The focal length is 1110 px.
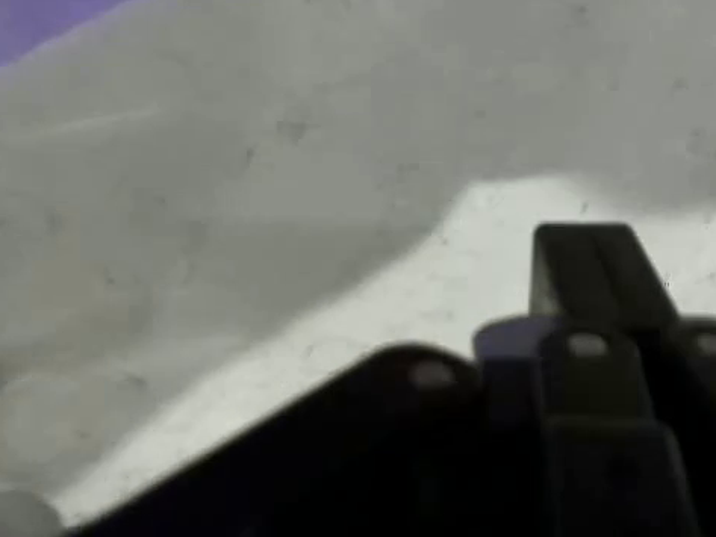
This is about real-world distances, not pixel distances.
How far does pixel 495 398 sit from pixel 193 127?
11.6 centimetres

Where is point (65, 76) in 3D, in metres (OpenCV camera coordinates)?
(-0.055, -0.036, 0.208)

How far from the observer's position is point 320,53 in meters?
0.22

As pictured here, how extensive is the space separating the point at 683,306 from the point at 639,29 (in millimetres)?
98

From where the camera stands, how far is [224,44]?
0.699ft

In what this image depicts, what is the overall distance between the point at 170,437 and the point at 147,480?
16mm

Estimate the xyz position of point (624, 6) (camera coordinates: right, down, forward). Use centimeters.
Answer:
(5.7, -5.6, 23.3)

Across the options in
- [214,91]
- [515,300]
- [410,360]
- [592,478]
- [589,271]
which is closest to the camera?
[592,478]

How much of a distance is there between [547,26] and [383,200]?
0.175 ft

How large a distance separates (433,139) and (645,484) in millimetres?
155

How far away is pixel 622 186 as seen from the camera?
10.63 inches

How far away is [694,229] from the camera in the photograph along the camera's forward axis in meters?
0.29

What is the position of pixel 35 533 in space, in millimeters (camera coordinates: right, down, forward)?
(-81, 66, 288)

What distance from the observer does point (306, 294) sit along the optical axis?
263 millimetres

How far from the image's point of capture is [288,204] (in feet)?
0.80

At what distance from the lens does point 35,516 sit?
284 millimetres

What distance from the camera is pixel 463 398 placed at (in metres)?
0.12

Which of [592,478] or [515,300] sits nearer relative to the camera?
[592,478]

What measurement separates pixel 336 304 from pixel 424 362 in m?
0.15

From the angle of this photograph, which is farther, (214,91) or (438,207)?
(438,207)

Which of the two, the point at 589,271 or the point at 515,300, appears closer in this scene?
the point at 589,271

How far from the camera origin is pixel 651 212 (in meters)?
0.28

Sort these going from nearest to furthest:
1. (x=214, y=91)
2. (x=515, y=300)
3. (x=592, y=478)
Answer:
(x=592, y=478), (x=214, y=91), (x=515, y=300)
